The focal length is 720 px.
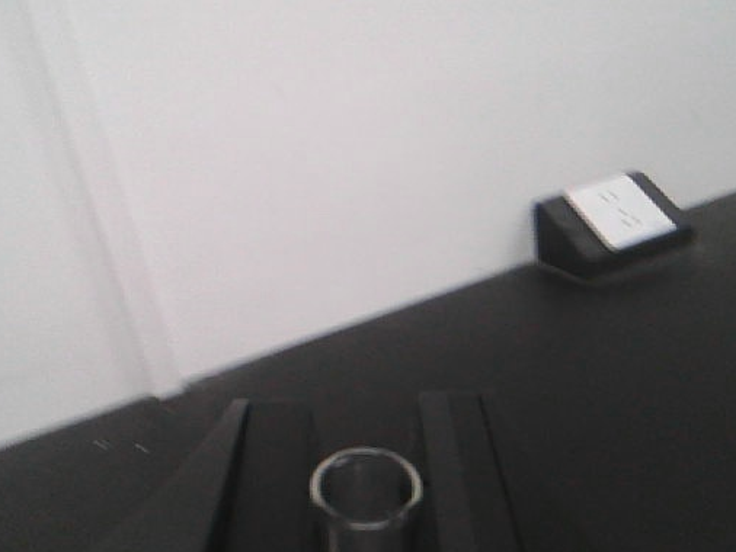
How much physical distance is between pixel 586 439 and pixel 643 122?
462 mm

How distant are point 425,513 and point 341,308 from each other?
2.144ft

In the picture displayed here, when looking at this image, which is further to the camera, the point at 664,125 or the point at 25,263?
the point at 664,125

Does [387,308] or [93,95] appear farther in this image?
[387,308]

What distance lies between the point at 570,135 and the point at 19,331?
594mm

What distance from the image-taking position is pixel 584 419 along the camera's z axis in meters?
0.55

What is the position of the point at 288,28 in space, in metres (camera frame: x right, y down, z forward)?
(-0.071, -0.222, 0.640)

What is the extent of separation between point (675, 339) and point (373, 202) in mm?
307

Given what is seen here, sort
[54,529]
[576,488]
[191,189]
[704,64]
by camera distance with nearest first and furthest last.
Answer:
1. [576,488]
2. [54,529]
3. [191,189]
4. [704,64]

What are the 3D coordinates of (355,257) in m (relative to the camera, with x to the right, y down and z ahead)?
(-0.013, -0.019, 0.735)

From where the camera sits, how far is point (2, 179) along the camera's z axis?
0.58m

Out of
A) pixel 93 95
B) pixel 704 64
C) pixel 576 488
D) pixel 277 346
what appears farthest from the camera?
pixel 704 64

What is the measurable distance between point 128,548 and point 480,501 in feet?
0.14

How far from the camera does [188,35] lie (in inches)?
23.91

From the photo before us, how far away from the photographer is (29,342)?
24.69 inches

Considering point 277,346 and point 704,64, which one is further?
point 704,64

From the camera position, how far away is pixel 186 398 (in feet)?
2.20

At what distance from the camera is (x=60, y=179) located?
0.60 metres

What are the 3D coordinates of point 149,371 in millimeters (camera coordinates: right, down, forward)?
(-205, 89, 673)

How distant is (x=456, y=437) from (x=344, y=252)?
625 millimetres

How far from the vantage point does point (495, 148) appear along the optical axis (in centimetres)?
76.6

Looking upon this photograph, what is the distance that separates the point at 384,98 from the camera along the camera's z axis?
69.7cm

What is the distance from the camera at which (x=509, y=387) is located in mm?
602
